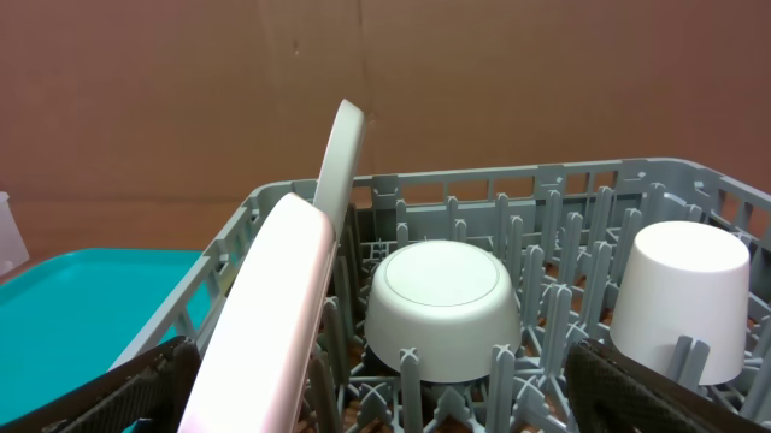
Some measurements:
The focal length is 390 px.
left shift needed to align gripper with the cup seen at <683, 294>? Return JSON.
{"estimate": false}

